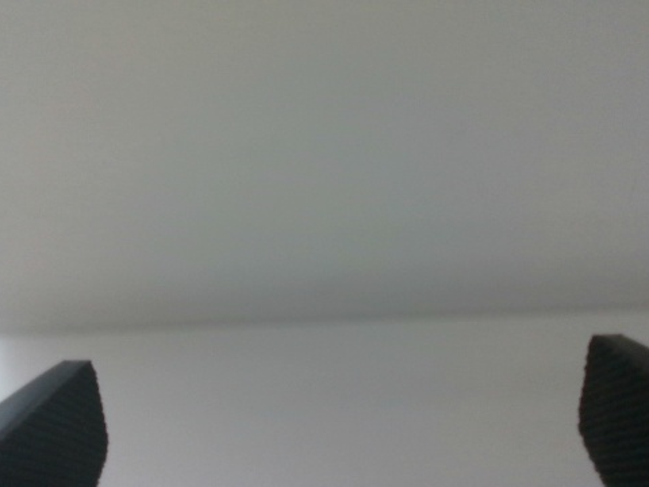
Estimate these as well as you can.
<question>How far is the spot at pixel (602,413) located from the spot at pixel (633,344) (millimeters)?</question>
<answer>around 25 millimetres</answer>
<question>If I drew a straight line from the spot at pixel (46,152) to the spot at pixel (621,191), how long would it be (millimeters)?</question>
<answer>around 583 millimetres</answer>
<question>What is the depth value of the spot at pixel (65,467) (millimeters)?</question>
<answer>around 83 millimetres</answer>
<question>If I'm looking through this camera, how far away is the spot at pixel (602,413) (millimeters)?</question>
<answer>around 91 millimetres</answer>
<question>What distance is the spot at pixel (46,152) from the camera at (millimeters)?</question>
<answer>around 600 millimetres</answer>
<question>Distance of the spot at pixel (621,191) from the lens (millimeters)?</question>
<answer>around 643 millimetres</answer>
